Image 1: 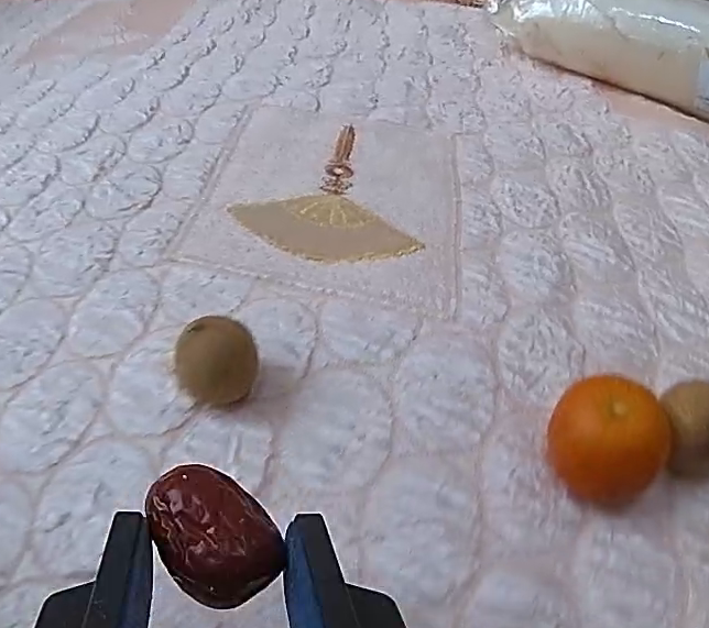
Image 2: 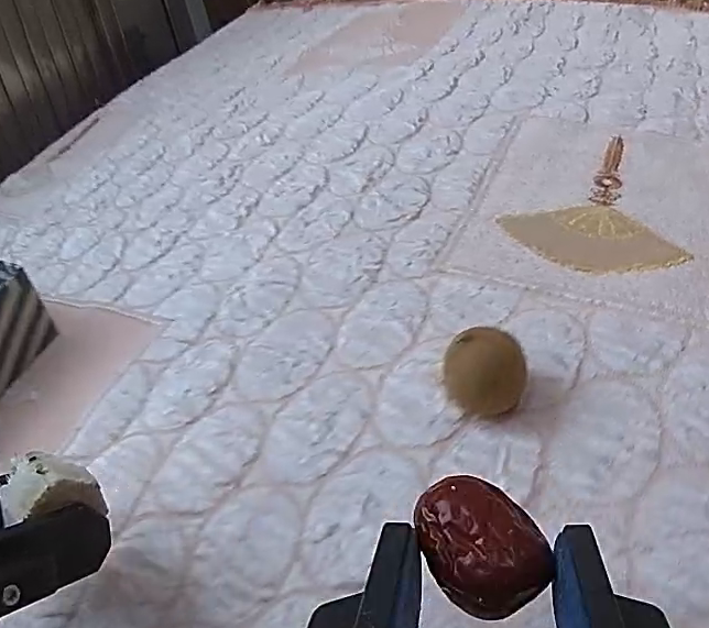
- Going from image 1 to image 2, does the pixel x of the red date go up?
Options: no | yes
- yes
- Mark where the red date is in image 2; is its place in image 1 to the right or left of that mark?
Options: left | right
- left
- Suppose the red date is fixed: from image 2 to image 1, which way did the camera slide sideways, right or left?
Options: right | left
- right
